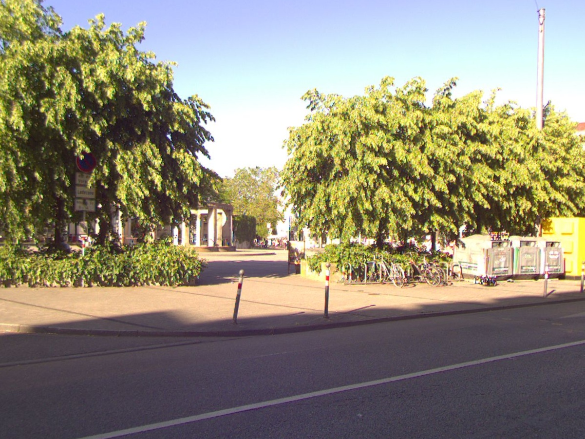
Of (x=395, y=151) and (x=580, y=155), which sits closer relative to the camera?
(x=395, y=151)

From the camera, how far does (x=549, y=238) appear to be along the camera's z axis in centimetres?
1970

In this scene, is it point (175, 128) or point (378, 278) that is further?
point (378, 278)

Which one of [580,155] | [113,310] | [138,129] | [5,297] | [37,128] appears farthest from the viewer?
[580,155]

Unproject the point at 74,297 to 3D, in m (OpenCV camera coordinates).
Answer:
(-4.97, 1.70, 10.59)

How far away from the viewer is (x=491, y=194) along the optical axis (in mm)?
18007

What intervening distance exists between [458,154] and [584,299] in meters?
6.44

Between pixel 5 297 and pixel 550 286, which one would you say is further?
pixel 550 286

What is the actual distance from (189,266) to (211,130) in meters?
4.12

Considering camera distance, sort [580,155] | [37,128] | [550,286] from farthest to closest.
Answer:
[580,155]
[550,286]
[37,128]

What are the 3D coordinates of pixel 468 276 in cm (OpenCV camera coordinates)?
(640, 199, 1793)

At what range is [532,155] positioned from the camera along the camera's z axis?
20.3m

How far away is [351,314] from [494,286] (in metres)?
7.57

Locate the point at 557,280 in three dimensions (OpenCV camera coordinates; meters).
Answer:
(9.37, 2.10, 17.66)

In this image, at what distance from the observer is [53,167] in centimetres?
1221

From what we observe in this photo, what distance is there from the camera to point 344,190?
15886 millimetres

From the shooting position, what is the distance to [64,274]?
42.1 ft

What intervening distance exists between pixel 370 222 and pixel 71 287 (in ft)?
31.0

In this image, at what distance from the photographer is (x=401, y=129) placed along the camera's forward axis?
17.0 meters

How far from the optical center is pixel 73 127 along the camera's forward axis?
12108 millimetres

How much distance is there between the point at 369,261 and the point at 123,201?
8.10m

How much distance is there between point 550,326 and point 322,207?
29.8 feet

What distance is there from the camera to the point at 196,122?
48.9 feet
